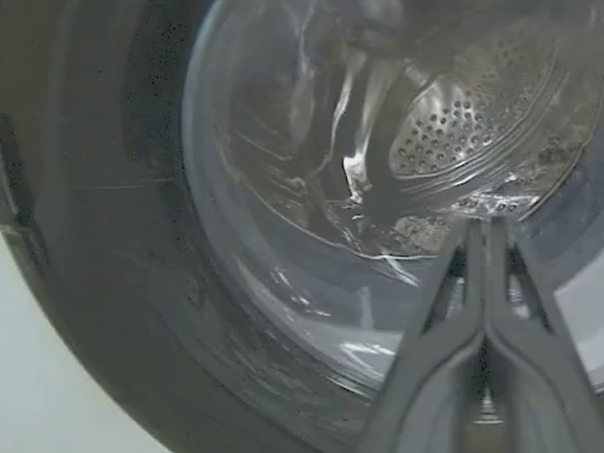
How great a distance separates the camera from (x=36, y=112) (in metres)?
0.359

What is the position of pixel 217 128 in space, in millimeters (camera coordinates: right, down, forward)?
(-49, -59, 412)

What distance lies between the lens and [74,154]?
37.4 cm

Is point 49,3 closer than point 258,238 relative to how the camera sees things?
Yes

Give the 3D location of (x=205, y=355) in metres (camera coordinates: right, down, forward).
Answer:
(-0.056, 0.080, 0.430)

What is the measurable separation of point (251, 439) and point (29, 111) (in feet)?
0.756

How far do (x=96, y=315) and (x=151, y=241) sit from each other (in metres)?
0.052

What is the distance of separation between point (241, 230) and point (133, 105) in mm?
107

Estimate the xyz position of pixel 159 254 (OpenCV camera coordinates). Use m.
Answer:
(-0.079, 0.016, 0.414)

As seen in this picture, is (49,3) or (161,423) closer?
(49,3)

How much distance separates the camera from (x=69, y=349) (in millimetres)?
469

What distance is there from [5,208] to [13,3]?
102 mm

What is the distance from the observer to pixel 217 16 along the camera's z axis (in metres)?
0.371

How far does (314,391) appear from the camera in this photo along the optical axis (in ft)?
1.437

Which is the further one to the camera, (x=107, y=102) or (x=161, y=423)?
(x=161, y=423)

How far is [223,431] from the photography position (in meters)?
0.437

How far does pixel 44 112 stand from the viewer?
14.17 inches

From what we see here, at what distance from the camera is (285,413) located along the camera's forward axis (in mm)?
435

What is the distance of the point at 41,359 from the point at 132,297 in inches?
3.83

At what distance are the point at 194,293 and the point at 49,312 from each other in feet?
0.248

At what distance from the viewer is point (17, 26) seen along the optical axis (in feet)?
1.117
